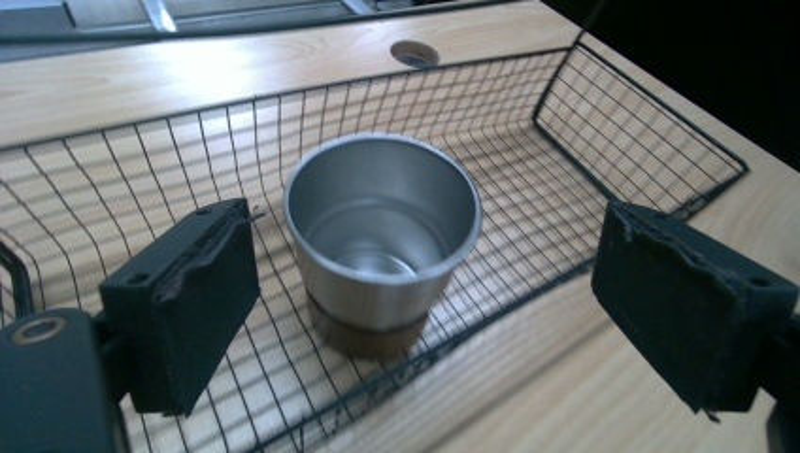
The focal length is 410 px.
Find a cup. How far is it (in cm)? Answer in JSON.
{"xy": [382, 227], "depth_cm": 20.7}
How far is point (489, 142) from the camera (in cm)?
33.3
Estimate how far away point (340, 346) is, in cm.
20.0
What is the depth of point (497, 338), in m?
0.229
